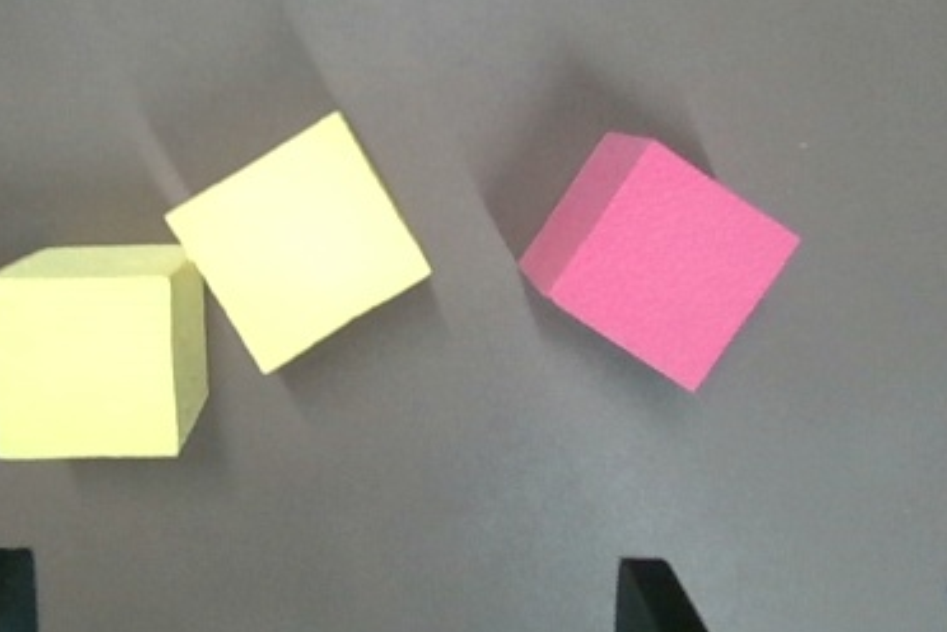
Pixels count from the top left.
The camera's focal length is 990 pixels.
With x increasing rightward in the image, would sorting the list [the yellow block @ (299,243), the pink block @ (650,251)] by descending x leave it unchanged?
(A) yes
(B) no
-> (B)
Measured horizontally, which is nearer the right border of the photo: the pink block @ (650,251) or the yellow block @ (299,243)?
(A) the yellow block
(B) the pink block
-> (B)
